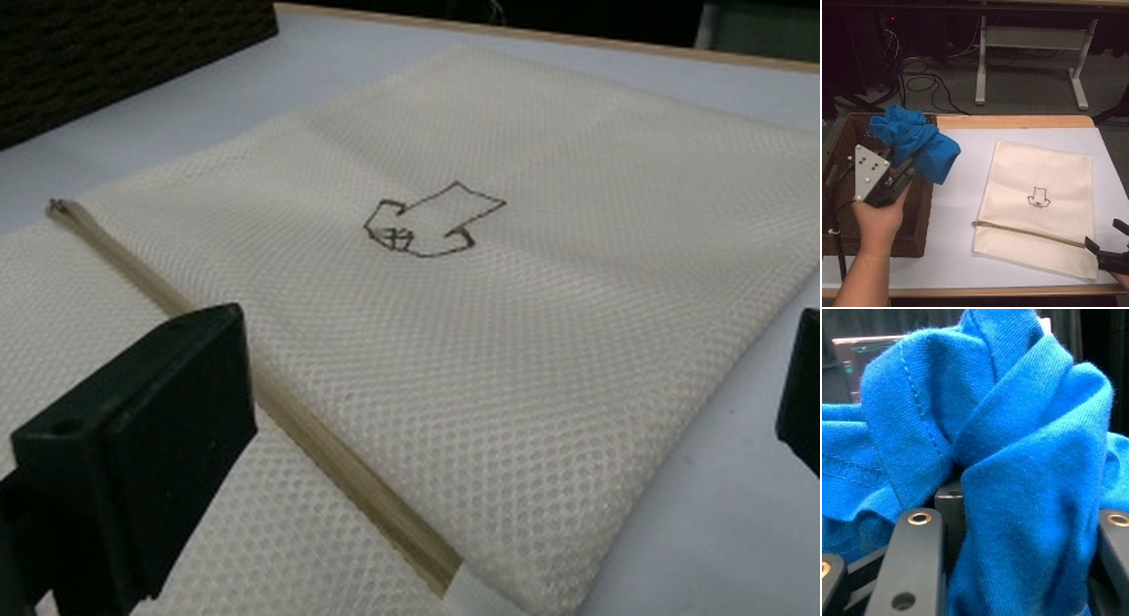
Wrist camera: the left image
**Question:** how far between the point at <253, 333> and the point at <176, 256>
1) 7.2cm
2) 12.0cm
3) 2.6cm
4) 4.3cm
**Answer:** 1)

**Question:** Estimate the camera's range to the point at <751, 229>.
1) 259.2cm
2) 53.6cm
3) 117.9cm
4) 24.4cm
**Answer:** 4)

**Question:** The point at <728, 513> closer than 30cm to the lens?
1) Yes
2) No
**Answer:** 1)

